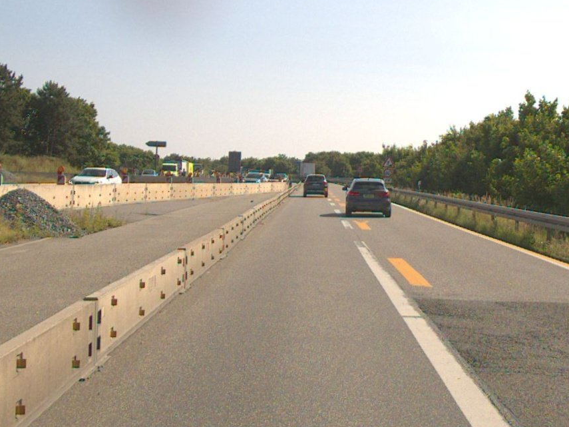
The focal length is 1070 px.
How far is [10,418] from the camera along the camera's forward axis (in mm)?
6096

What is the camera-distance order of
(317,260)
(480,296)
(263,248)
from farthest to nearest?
(263,248)
(317,260)
(480,296)

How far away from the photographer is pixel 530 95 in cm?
6227

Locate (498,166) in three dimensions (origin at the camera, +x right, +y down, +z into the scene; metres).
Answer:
(10.77, -2.26, 53.53)

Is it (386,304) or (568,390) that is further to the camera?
(386,304)

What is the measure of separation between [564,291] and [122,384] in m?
9.03

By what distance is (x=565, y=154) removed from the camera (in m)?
44.2

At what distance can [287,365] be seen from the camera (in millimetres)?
8527

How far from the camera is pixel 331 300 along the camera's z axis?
43.7ft

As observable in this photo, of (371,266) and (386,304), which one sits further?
(371,266)

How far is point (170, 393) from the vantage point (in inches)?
297

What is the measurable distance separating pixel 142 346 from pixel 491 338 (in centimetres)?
333

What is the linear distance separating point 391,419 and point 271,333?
12.3 ft

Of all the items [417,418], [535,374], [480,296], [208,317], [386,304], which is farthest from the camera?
[480,296]

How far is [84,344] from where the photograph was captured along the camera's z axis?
803cm

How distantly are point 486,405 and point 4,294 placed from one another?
26.4 ft

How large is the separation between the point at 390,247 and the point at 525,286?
8046 mm

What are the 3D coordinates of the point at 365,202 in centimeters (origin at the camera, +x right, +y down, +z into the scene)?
(308, -40, 4051)

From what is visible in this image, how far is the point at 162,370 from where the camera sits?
8453mm

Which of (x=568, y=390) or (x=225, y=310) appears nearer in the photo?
(x=568, y=390)

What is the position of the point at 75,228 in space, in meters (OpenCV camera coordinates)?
(-5.17, 0.33, 27.01)

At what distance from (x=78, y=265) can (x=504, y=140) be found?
39076 millimetres

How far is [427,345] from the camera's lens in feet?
31.9
